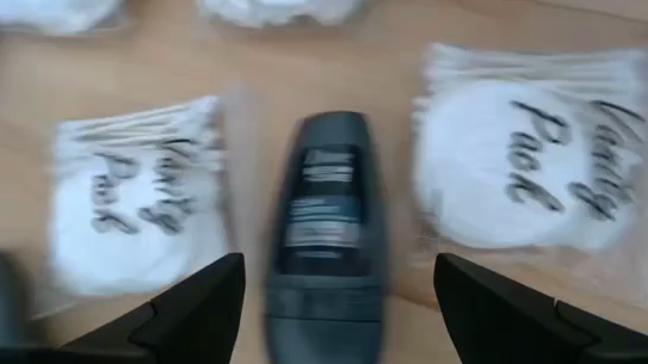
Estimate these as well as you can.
What vertical jog, in the gripper's own frame, puts the fingertips in line with the white packet at pixel (45,11)? Tell me briefly.
Answer:
Roughly 8.1 centimetres up.
By how much, and which way, is the white packet at pixel (45,11) off to the side of the gripper? Tell me briefly.
Answer:
Should be 13.8 centimetres left.
What is the depth gap between the gripper fingertips and the white packet at pixel (45,11), along the approach direction only? Tell me briefly.
Answer:
11.1 centimetres along the approach axis.
